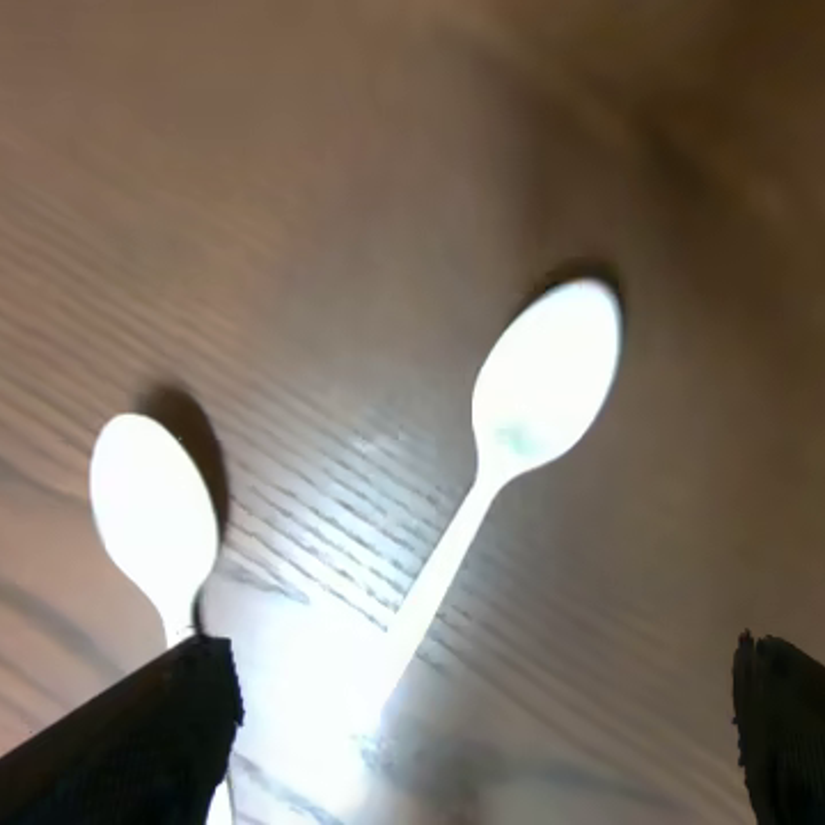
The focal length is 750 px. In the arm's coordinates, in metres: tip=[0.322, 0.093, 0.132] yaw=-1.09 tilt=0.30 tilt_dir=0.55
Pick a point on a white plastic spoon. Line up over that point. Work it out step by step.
White plastic spoon: at (541, 381)
Spot straight below the gripper: (483, 451)
Offset right in the picture: about 0.017 m
Offset up in the picture: about 0.023 m
Picture right, in the arm's axes = (cos(yaw), sin(yaw)) = (cos(-1.09), sin(-1.09)) = (0.462, -0.887)
Picture up, in the arm's axes = (-sin(yaw), cos(yaw)) = (0.887, 0.462)
Move = offset right * picture right + offset up * picture up = 0.017 * (0.462, -0.887) + 0.023 * (0.887, 0.462) = (0.028, -0.004) m
Target = tip + move = (0.322, 0.093) + (0.028, -0.004) = (0.350, 0.089) m
Length of the move = sqrt(0.028^2 + (-0.004)^2) = 0.028 m
Lined up before moving (within 0.02 m)? 0.028 >= 0.02, so no
